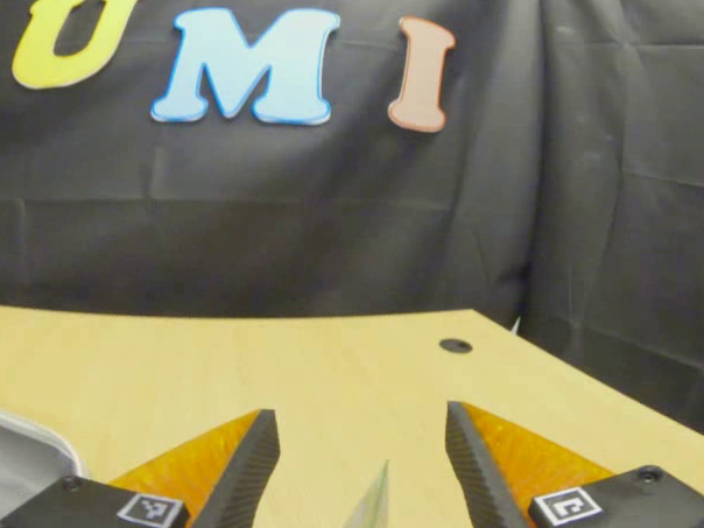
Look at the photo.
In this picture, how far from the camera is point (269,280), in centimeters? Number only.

87.9

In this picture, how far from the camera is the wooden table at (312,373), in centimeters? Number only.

54.4

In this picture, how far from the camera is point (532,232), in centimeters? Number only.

101.1

